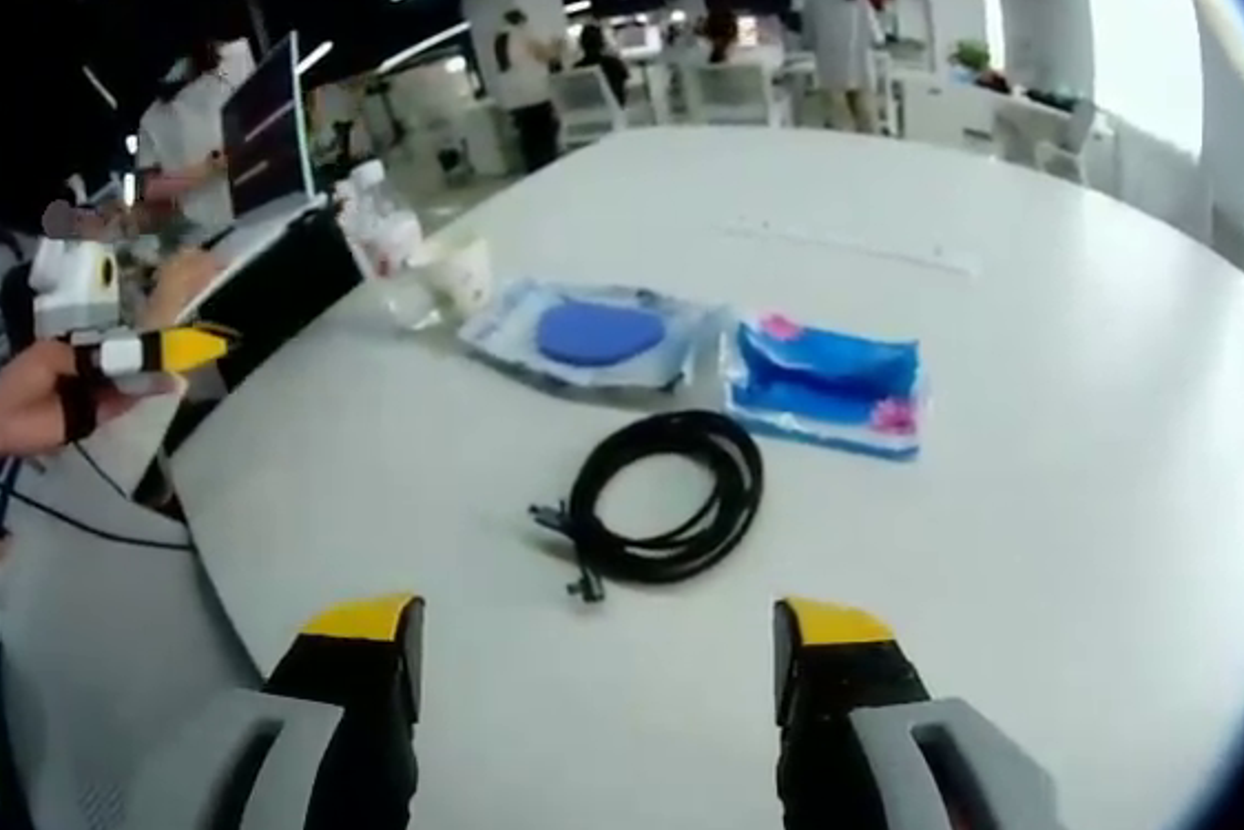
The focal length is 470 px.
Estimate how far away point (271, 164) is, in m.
0.50
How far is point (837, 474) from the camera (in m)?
0.23
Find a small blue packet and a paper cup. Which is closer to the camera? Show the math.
Small blue packet: at (817, 386), depth ~ 26.9 cm
Paper cup: at (454, 268), depth ~ 38.2 cm
Comparison: 26.9 < 38.2
Closer: small blue packet
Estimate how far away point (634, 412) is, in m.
0.30
